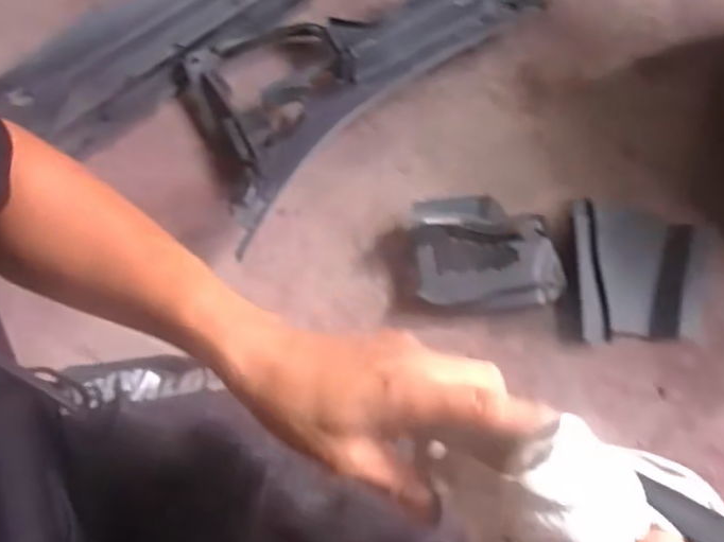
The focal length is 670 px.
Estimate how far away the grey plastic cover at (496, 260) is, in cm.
87.4
